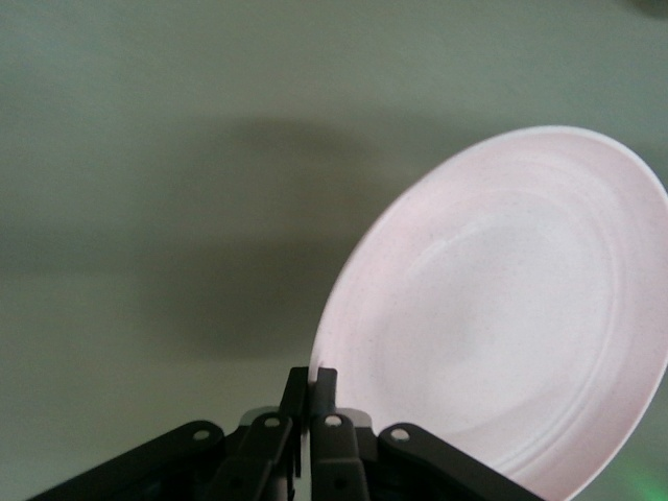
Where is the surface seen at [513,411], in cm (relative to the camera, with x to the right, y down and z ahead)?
(10.0, 8.9, 22.8)

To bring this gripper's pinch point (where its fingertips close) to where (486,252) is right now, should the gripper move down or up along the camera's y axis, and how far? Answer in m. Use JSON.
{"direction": "up", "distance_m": 0.064}

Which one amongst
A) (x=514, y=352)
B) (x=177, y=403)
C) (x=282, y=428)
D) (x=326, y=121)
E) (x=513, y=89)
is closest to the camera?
(x=282, y=428)

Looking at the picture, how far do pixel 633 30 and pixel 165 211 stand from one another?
40.1 cm

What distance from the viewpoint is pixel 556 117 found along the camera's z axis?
13.46 inches

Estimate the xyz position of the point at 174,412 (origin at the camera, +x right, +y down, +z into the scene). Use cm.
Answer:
(-15.0, 14.6, 37.2)

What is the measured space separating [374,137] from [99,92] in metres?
0.194

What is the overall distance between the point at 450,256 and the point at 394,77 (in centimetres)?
17.2

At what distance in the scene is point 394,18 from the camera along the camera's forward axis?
28.9 centimetres

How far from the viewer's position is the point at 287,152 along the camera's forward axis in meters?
0.308

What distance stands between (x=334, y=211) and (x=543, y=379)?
191 mm

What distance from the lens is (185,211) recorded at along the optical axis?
0.307 meters

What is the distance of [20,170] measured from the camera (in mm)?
274

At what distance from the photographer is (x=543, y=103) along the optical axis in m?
0.335

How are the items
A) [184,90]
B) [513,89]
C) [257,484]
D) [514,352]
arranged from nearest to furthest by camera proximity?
[257,484] → [514,352] → [184,90] → [513,89]

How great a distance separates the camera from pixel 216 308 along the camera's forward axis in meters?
0.342

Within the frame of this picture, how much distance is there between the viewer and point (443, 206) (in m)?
0.185

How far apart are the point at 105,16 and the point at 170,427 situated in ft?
1.103

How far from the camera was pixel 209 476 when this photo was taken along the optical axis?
0.354 feet

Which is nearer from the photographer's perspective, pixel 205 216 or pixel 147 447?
pixel 147 447

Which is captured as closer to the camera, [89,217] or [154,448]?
[154,448]

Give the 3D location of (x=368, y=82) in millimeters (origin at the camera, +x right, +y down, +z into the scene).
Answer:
(24, -129, 301)

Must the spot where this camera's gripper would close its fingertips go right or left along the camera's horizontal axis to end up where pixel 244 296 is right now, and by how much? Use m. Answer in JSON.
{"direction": "left", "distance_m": 0.068}

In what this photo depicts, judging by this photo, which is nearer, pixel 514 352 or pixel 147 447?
pixel 147 447

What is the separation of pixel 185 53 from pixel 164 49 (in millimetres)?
13

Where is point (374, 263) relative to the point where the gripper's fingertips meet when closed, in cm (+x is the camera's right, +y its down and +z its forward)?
(2.7, -5.8, 1.9)

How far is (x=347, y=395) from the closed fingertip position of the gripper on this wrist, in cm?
2.7
